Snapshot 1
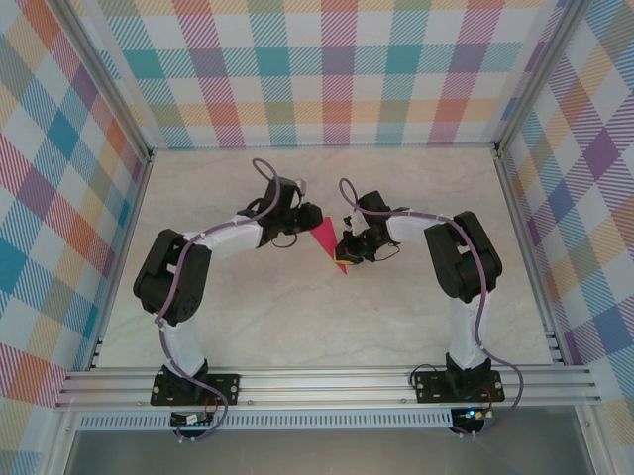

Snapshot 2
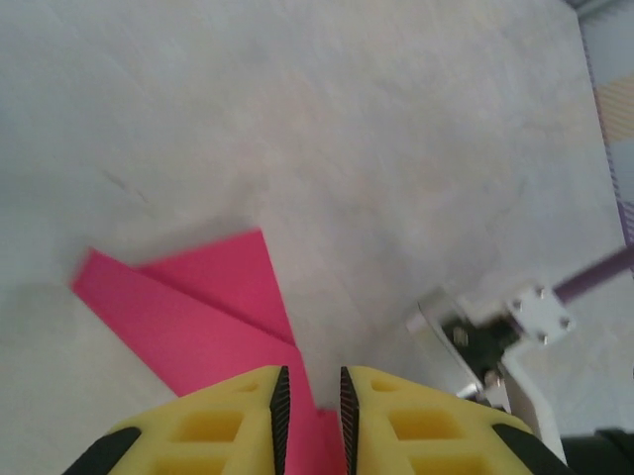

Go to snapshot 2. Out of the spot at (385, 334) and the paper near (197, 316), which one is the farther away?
The spot at (385, 334).
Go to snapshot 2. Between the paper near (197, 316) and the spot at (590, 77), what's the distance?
65.5 cm.
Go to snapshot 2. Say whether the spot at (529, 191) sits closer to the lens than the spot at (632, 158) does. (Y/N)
Y.
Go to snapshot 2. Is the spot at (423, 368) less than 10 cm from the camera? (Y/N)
N.
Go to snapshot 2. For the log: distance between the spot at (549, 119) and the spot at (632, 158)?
21.6 cm.
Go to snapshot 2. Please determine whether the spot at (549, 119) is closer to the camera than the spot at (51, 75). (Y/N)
N.
